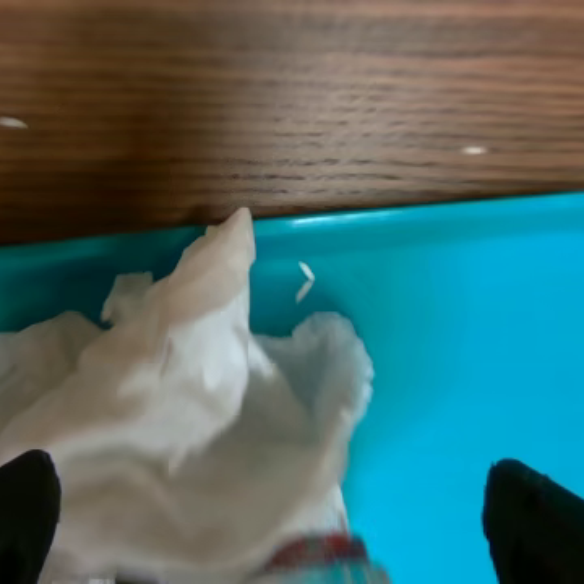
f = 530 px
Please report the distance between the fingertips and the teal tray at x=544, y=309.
0.11 m.
